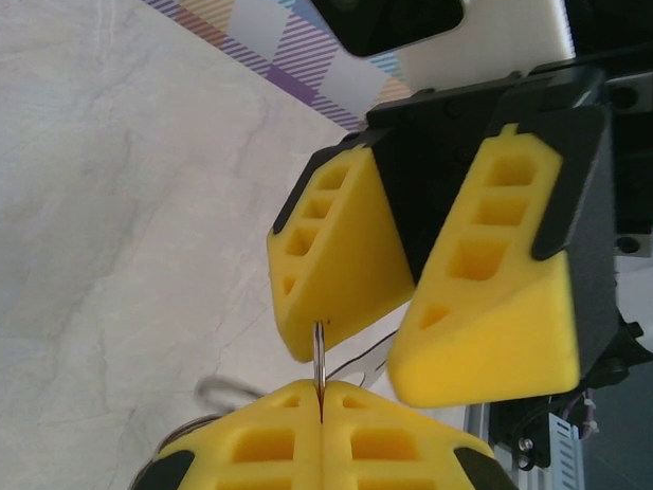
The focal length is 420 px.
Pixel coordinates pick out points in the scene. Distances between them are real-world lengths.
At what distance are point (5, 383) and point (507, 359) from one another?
13.02 inches

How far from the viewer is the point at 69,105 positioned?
0.44 m

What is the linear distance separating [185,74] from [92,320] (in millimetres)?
365

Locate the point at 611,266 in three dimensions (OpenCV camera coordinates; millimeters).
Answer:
(64, 5, 93)

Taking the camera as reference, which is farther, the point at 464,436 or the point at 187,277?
the point at 187,277

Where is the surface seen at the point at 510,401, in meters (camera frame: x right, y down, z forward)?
(0.199, 0.169, 0.448)

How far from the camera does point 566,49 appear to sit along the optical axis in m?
0.12

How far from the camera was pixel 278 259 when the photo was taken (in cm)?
11.9

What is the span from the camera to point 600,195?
83mm

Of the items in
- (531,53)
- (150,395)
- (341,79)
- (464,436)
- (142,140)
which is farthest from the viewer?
(341,79)

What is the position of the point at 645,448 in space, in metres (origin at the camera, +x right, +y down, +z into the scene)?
(0.387, 0.247, 0.506)

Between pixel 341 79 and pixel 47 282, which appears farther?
pixel 341 79

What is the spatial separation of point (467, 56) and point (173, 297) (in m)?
0.31

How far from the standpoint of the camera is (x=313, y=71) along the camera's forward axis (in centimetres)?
66.9

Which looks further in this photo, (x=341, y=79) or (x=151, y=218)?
(x=341, y=79)

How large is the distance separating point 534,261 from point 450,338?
2.0cm

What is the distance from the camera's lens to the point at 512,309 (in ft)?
0.24

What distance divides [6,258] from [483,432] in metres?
0.46

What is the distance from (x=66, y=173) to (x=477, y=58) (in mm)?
395

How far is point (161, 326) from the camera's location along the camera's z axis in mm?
345

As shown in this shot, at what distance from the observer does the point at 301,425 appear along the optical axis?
0.232 ft

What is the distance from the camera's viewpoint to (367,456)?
0.236ft

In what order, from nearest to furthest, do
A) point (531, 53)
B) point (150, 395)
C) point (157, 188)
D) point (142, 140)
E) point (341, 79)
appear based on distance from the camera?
point (531, 53), point (150, 395), point (157, 188), point (142, 140), point (341, 79)
